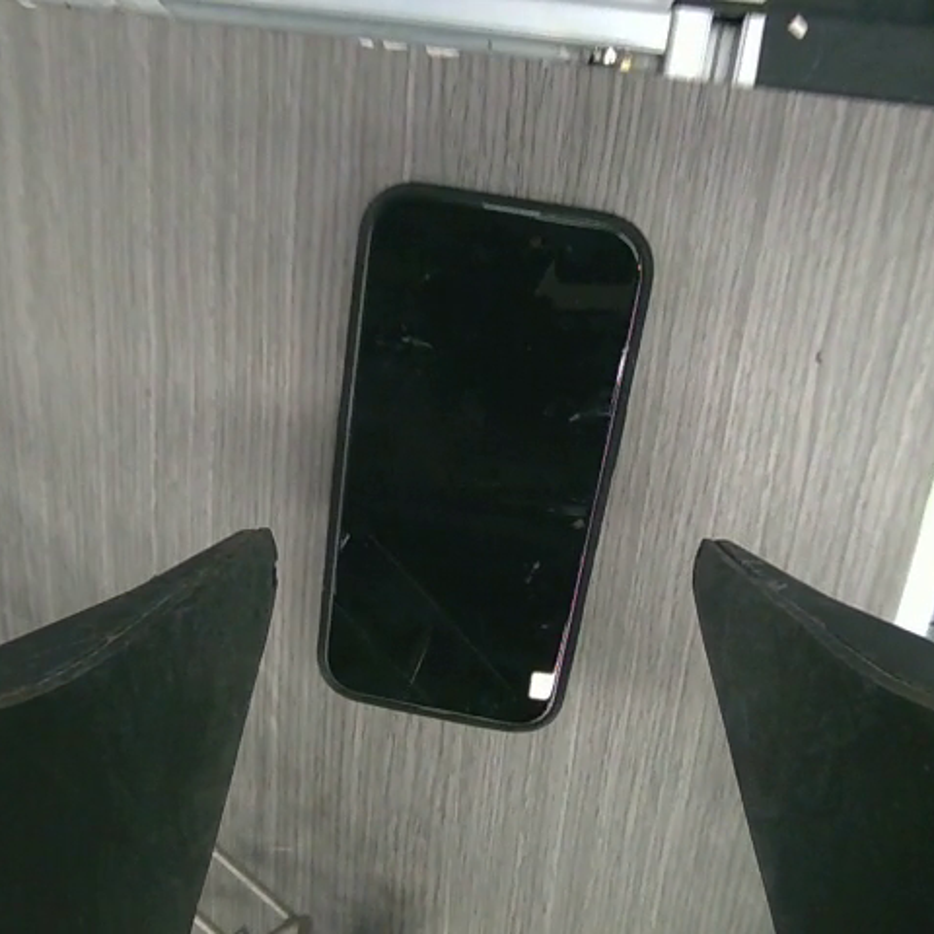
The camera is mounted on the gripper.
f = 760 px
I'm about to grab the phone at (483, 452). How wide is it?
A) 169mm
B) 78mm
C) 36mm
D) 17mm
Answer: B) 78mm
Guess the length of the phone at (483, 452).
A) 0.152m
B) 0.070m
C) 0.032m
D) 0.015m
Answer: A) 0.152m
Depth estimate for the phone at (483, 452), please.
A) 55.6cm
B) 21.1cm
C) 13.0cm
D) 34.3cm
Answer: B) 21.1cm
